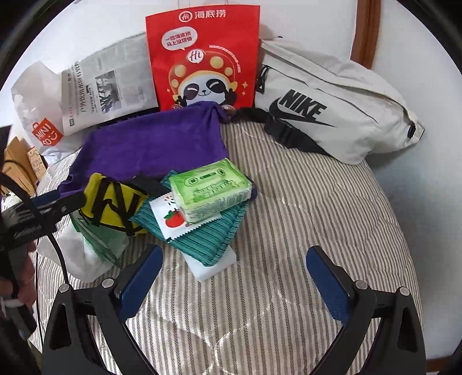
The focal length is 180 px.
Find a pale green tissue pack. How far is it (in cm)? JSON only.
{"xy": [211, 190], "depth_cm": 16.7}
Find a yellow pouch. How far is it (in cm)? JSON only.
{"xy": [113, 202], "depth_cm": 18.3}
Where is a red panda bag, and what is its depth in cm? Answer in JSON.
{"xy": [204, 58], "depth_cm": 27.9}
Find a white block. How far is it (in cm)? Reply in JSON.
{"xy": [204, 273], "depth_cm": 16.8}
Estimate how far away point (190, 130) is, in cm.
35.0
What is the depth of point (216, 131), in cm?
30.5
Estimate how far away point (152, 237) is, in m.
0.220
